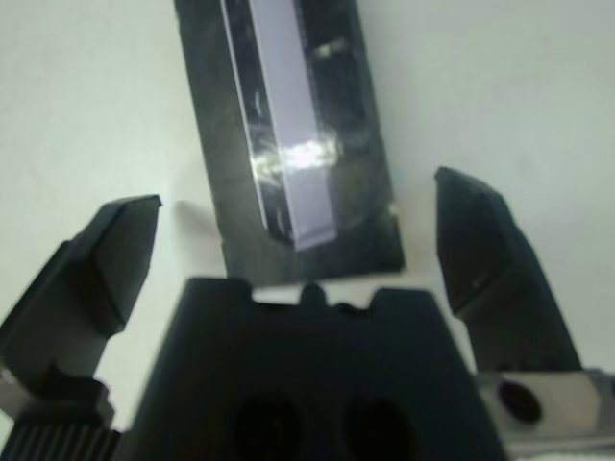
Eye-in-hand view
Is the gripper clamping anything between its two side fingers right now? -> No, the fingers are open.
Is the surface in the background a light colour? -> Yes, it is.
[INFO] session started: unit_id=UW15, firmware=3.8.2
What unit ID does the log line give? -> The log line gives the unit ID as UW15.
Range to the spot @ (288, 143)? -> ~0.084 meters
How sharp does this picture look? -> It is rather soft and blurry, especially on the dark gripper part closest to the camera.
